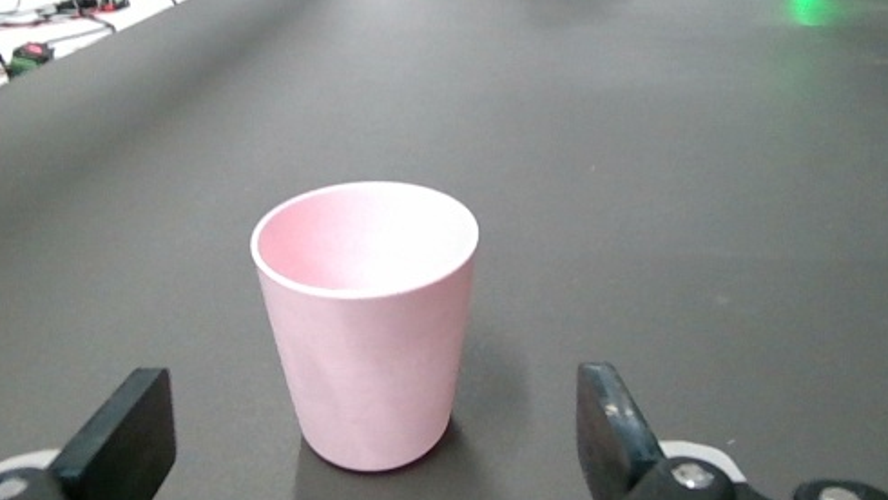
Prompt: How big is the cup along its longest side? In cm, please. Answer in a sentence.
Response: The estimated length of the cup is 10.2cm.

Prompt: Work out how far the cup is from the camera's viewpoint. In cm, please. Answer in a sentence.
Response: The cup sits 20.9cm from the camera.

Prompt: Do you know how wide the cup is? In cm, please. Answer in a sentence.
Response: The real-world width of the cup is close to 6.4cm.

